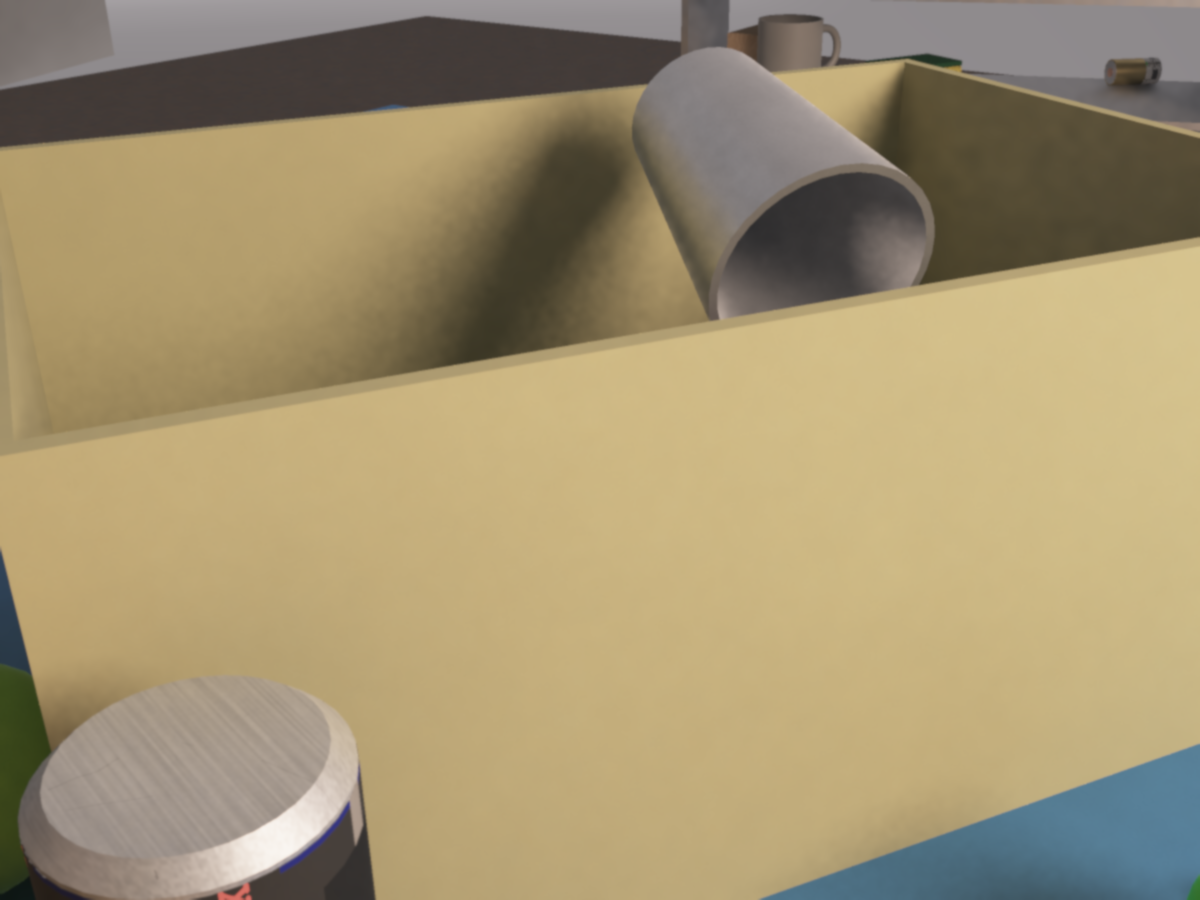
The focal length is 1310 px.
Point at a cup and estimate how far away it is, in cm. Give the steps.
Position in the image: (752, 157)
Edges: (669, 227), (863, 143)
Size in pixels = sqrt((863 - 669)**2 + (227 - 143)**2) = 211 px
Actual size ~ 6.9 cm
Depth = focal length * actual size / size in pixels = 1310 * 6.9 / 211 = 42.8 cm
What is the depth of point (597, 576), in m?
0.293
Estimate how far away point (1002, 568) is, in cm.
34.6
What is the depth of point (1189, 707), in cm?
40.7
